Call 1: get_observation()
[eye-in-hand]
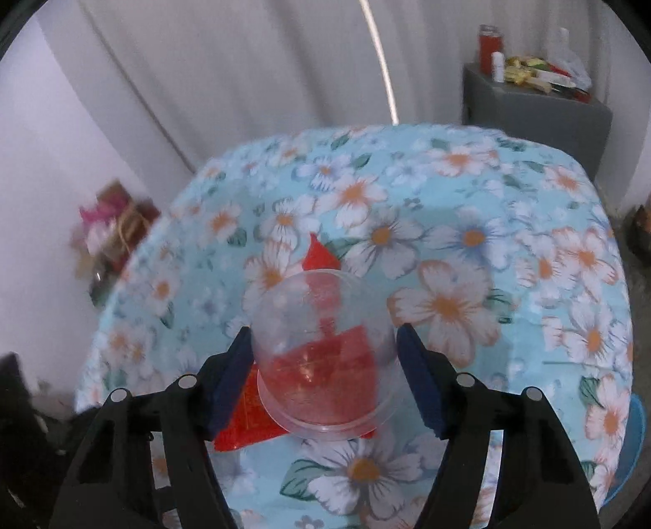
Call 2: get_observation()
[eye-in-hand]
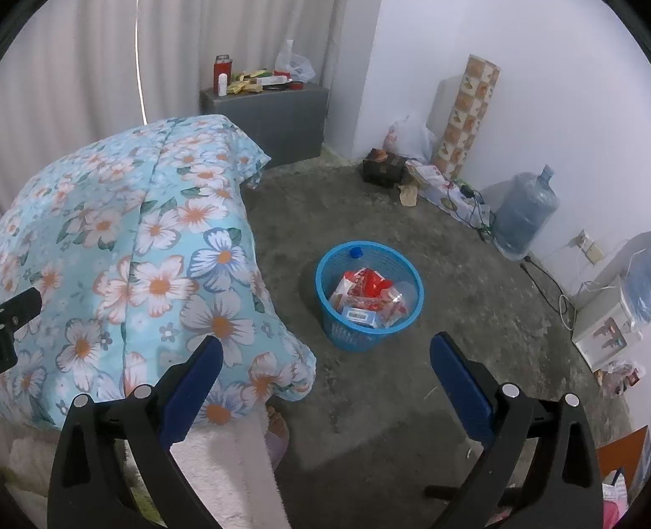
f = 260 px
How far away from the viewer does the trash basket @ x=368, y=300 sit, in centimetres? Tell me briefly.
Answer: Maybe 55.2 cm.
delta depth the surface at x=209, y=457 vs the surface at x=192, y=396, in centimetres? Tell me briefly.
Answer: Approximately 7.3 cm.
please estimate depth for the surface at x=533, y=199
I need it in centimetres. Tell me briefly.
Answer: Approximately 83.6 cm.
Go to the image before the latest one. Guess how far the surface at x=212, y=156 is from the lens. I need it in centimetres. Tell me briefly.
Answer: 110.7 cm, roughly.
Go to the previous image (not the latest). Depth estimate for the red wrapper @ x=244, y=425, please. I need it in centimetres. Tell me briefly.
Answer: Around 12.3 cm.
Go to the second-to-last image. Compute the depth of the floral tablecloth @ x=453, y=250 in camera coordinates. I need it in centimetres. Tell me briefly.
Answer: About 17.7 cm from the camera.
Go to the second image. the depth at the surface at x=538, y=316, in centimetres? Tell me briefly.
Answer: 82.9 cm from the camera.
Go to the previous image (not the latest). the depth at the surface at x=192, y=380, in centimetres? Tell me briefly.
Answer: Depth: 7.1 cm.
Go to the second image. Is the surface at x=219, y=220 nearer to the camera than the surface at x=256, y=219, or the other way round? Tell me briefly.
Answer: That's the surface at x=219, y=220.
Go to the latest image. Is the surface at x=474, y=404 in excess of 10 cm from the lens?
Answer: no
